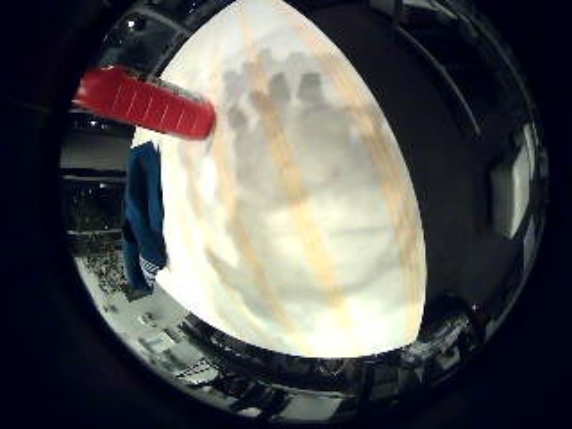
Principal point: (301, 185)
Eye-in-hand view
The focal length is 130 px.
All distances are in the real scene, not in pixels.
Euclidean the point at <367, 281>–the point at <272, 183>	4 inches
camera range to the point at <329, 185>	4 inches
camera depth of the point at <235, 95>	5 inches
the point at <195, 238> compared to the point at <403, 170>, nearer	the point at <403, 170>
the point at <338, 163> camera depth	4 inches
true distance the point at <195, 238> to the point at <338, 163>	8 inches
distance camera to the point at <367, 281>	3 inches
